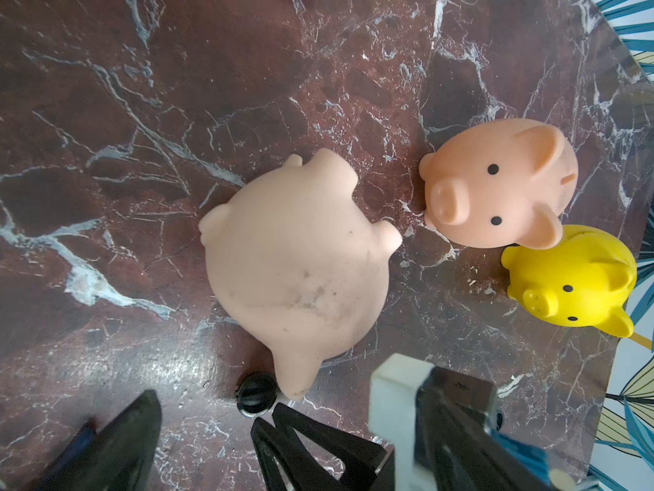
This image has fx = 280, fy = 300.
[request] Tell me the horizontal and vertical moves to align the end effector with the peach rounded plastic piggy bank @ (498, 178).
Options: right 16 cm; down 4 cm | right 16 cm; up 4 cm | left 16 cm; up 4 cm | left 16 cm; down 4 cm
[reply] right 16 cm; up 4 cm
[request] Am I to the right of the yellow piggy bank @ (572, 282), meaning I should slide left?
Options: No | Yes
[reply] No
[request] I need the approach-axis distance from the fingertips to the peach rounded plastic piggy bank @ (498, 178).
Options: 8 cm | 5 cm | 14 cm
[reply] 14 cm
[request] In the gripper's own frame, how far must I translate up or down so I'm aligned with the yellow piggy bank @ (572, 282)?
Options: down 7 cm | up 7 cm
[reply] down 7 cm
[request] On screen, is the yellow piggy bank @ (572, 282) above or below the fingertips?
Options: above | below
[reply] above
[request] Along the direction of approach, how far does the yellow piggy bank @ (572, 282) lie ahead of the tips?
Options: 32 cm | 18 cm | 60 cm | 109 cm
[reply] 18 cm
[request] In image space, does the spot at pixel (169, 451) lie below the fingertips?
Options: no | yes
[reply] yes
